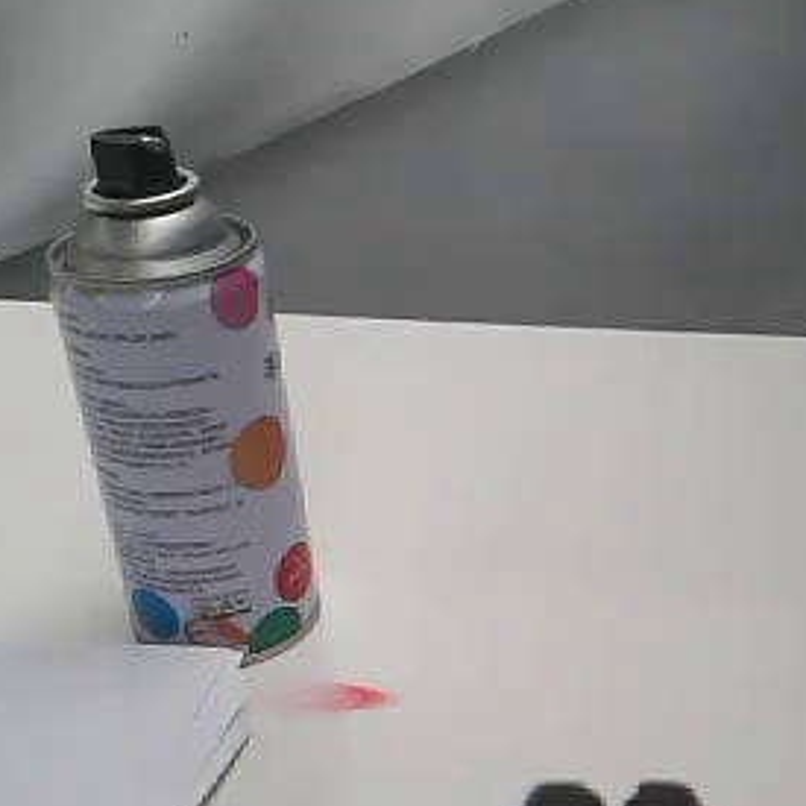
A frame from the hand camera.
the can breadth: 2.3 inches
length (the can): 6.3 inches
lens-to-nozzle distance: 15.5 inches
